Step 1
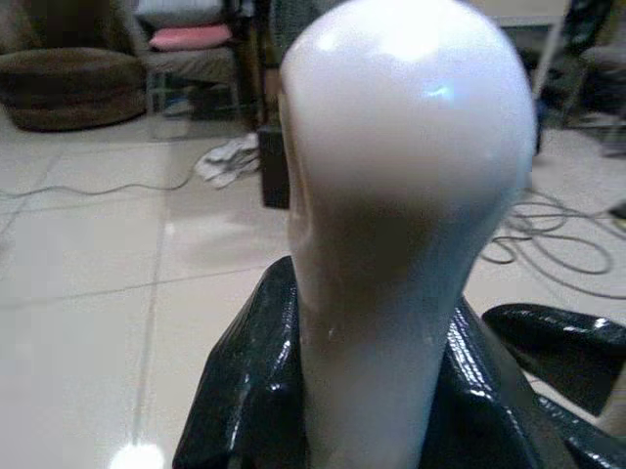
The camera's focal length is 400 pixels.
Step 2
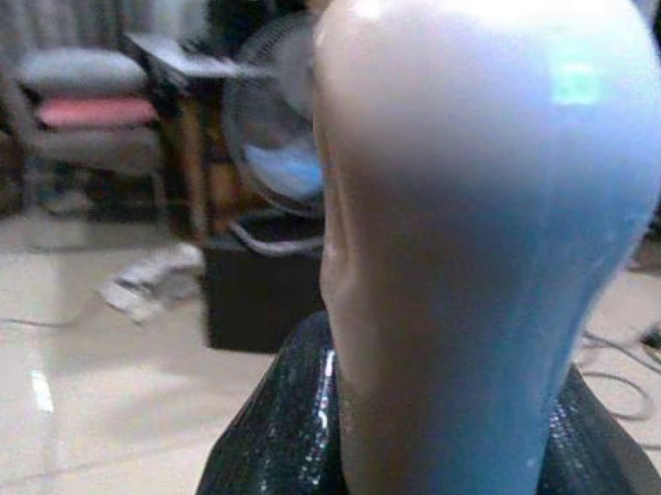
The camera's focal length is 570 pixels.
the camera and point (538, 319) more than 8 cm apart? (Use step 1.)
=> Yes.
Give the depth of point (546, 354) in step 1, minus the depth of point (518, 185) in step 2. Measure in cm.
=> 8.1 cm.
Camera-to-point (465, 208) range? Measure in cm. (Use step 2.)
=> Approx. 5.2 cm.
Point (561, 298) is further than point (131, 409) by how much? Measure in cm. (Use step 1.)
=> Approx. 20.8 cm.
